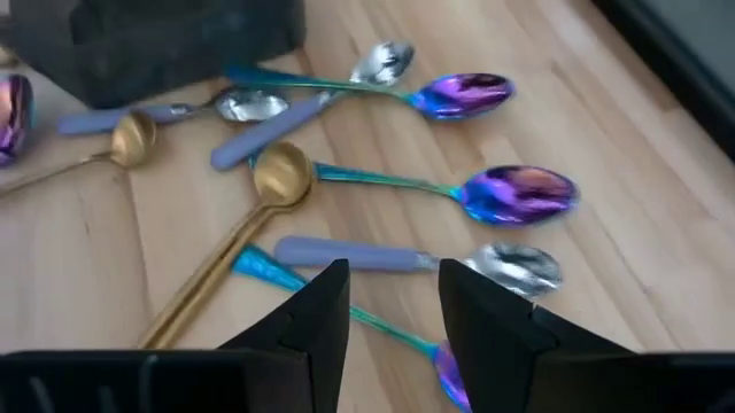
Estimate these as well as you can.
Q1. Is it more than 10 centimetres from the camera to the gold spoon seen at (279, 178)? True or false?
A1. true

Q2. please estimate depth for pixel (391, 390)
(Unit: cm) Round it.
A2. 20 centimetres

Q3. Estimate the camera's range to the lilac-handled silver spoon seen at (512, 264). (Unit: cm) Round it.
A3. 22 centimetres

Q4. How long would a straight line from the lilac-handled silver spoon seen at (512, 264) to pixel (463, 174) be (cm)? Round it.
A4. 7 centimetres

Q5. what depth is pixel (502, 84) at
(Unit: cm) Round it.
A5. 26 centimetres

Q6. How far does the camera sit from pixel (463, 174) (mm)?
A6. 255 millimetres

